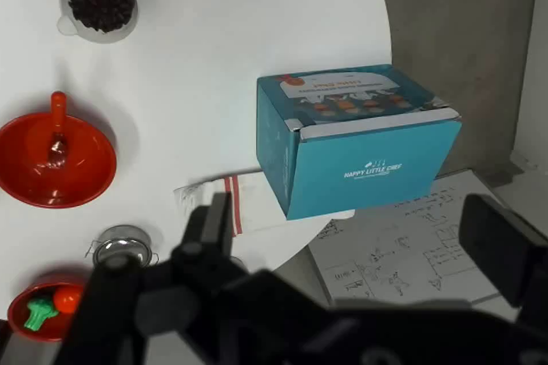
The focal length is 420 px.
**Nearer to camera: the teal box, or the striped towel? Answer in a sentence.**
That would be the teal box.

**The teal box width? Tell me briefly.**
Around 11.8in across.

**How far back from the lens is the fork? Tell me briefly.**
20.4in, roughly.

